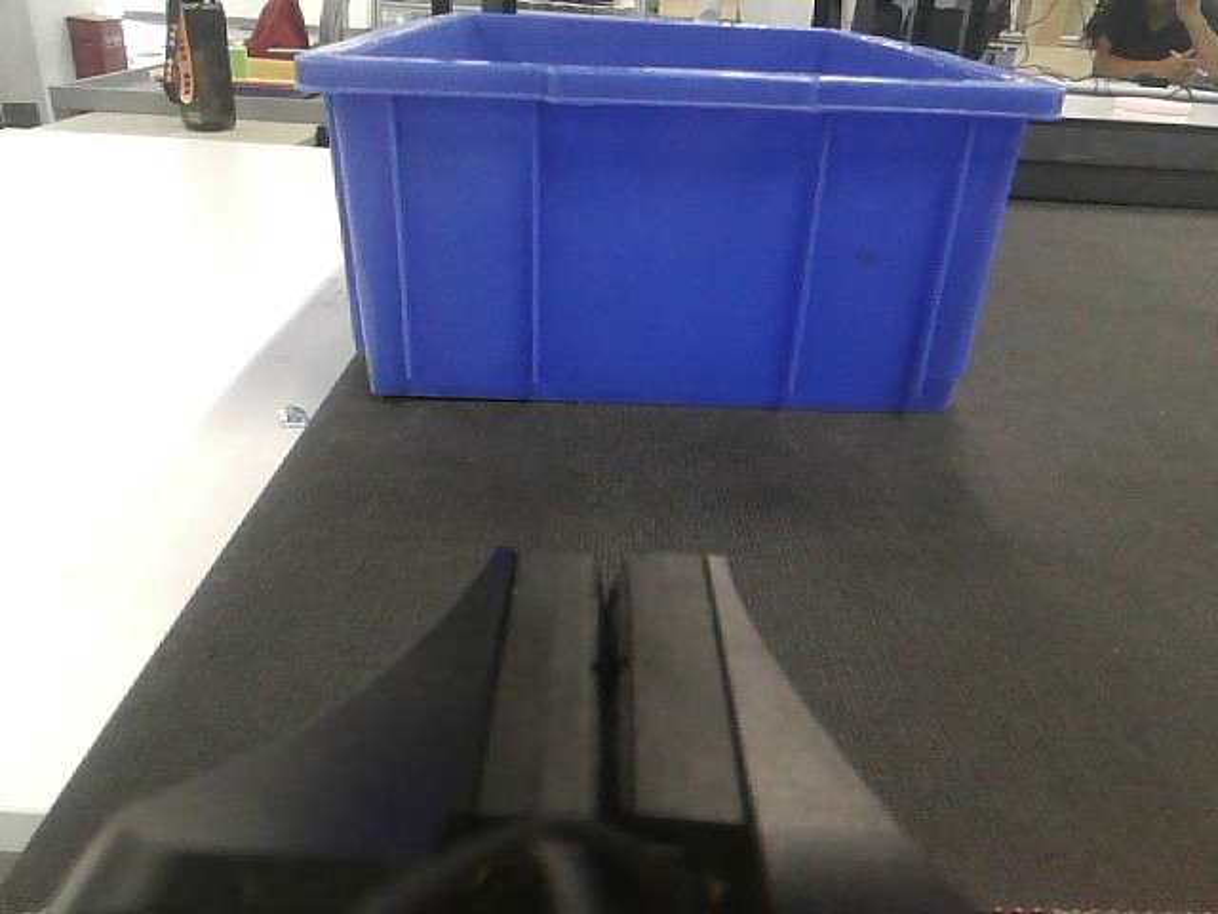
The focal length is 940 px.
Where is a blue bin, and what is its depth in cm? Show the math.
Location: (667, 210)
Opposite edges: (337, 201), (1002, 222)
Size in pixels = √((1002 − 337)² + (222 − 201)²) = 665 px
True size ≈ 32.4 cm
Distance from the camera = focal length × true size / size in pixels = 940 × 32.4 / 665 = 45.8 cm
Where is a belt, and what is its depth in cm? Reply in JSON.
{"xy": [952, 572], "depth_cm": 37.5}
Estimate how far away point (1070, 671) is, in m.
0.32
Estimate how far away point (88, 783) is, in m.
0.26
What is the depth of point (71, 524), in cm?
41.5
